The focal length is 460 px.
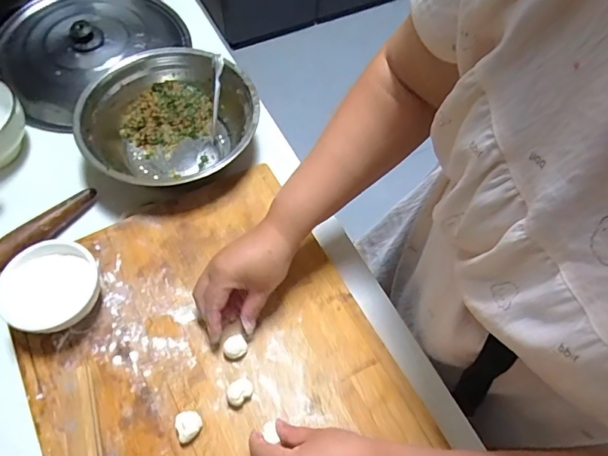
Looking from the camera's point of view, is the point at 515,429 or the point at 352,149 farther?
the point at 515,429

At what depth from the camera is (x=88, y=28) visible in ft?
2.240

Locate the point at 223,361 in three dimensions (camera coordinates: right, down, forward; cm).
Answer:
(-8.6, 14.3, 49.0)

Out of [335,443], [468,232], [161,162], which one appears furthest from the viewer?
[161,162]

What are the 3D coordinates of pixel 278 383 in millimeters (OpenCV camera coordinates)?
(-27, 164, 482)

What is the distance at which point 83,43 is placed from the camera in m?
0.683

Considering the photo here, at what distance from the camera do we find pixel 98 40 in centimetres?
69.4

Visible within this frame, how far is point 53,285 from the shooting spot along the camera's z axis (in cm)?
48.3

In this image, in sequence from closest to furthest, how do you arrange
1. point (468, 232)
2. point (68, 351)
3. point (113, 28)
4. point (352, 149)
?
point (468, 232), point (352, 149), point (68, 351), point (113, 28)

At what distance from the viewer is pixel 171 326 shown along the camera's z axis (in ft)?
1.668

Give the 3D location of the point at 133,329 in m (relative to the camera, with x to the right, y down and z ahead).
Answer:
(-0.187, 0.111, 0.503)

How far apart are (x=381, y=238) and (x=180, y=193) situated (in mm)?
372

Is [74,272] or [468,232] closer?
[468,232]

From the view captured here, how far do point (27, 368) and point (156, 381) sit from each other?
0.452ft

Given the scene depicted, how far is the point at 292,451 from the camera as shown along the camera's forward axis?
38.2cm

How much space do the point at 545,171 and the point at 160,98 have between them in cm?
54.9

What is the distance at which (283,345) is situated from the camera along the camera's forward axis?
1.647 ft

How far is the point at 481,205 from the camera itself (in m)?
0.294

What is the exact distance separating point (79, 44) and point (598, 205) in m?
0.711

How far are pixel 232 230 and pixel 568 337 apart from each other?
0.393 m

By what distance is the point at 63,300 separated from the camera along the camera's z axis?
47.0 centimetres

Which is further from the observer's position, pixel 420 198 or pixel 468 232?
pixel 420 198

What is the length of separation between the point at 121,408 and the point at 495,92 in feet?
1.458
